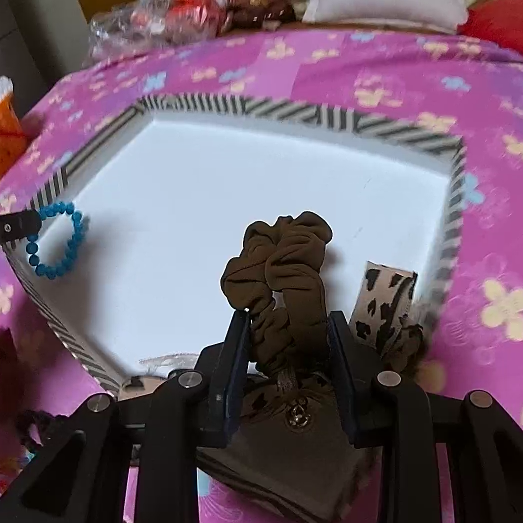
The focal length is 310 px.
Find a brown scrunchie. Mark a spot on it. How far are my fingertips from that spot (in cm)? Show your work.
Where the fingertips would meet: pixel (285, 327), depth ≈ 12.9 cm
Brown scrunchie: pixel (281, 256), depth ≈ 12.9 cm
Forward = object depth - fingertip depth = 12.9 - 12.9 = 0.0 cm
Right of the fingertips ≈ -0.2 cm
Down from the fingertips ≈ -3.1 cm
Total distance = √(forward² + right² + down²) = √(0.0² + (-0.2)² + (-3.1)²) = 3.1 cm
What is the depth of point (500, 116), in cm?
24.8
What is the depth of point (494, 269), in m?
0.156
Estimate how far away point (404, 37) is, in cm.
38.7
